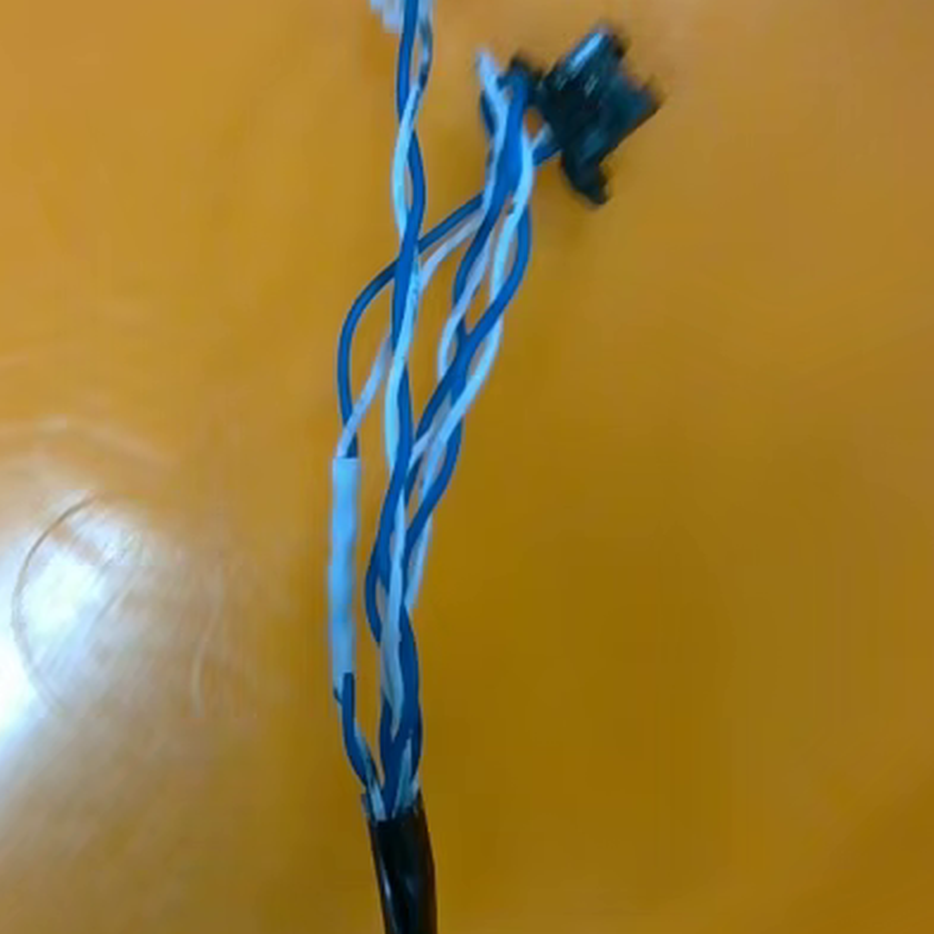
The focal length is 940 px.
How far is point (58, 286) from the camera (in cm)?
10.1
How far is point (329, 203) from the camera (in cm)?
9.8
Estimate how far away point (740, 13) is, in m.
0.092
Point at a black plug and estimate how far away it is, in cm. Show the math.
Position in the image: (590, 105)
Opposite edges: (554, 145), (650, 84)
Size in the image = sqrt((650 - 554)^2 + (145 - 84)^2) = 114 px
Real size ≈ 1.1 cm
Depth = focal length * real size / size in the image = 940 * 1.1 / 114 = 9.1 cm
